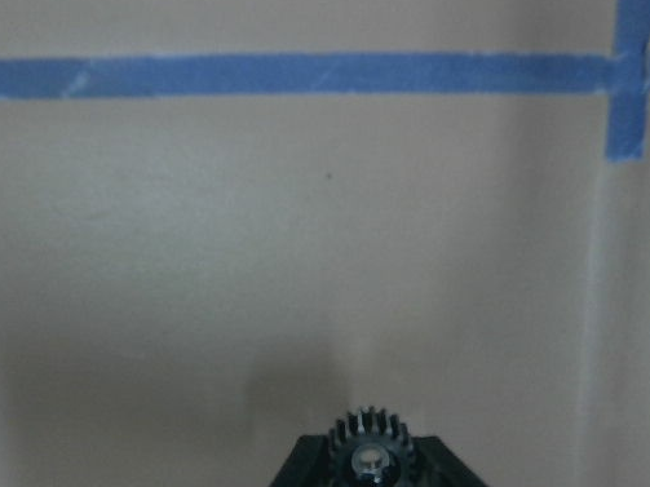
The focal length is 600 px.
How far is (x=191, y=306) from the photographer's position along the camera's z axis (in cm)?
16.4

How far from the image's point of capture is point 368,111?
0.156 m

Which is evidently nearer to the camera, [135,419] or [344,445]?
[344,445]

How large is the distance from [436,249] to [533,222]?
1.05 inches

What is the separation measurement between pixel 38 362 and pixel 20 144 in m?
0.060

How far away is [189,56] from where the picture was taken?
15.3cm

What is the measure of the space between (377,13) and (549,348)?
0.330 feet

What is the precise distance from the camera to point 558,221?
0.160m

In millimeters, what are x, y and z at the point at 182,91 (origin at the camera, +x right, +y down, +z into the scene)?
(-37, -39, 154)

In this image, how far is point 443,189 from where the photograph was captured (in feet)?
0.521

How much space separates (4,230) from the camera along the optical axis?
0.160m

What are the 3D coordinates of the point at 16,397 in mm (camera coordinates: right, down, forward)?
(-87, 43, 167)

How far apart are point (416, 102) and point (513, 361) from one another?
7.6 centimetres

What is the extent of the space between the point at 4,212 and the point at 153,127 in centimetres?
4.6

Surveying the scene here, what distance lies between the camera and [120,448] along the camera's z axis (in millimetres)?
170

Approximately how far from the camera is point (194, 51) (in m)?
0.153

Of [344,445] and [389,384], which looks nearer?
[344,445]

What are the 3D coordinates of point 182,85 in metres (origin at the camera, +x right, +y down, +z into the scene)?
(-0.036, -0.040, 0.154)

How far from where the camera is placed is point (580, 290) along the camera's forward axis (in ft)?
0.536

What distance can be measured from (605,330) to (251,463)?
4.17 inches
